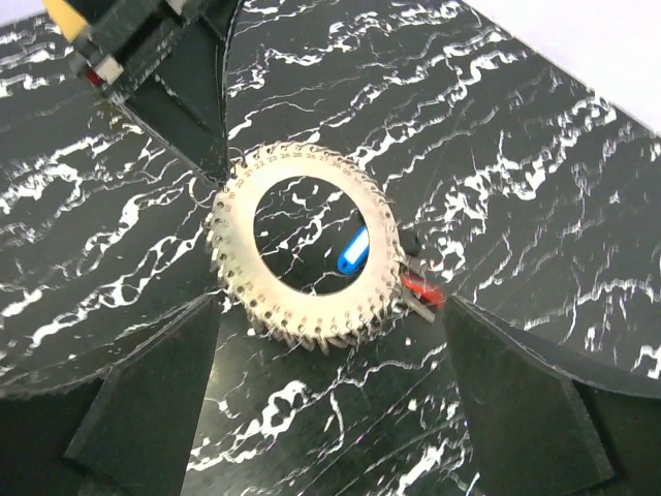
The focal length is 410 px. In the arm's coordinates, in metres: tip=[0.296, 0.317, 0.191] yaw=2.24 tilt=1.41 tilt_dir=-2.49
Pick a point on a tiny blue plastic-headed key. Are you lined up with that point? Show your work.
Tiny blue plastic-headed key: at (354, 253)
Spot straight below the gripper: (310, 400)
Offset right in the picture ≈ 0.035 m
Offset up in the picture ≈ 0.117 m
Picture right, in the arm's axes = (cos(yaw), sin(yaw)) = (cos(2.24), sin(2.24)) = (-0.620, 0.784)
Picture up, in the arm's axes = (-sin(yaw), cos(yaw)) = (-0.784, -0.620)
Move = offset right × picture right + offset up × picture up = 0.035 × (-0.620, 0.784) + 0.117 × (-0.784, -0.620) = (-0.113, -0.045) m
New position = tip + move = (0.296, 0.317) + (-0.113, -0.045) = (0.183, 0.272) m
Length of the move = √((-0.113)² + (-0.045)²) = 0.122 m
Lined up (within 0.02 m)? 0.122 ≥ 0.02, so no
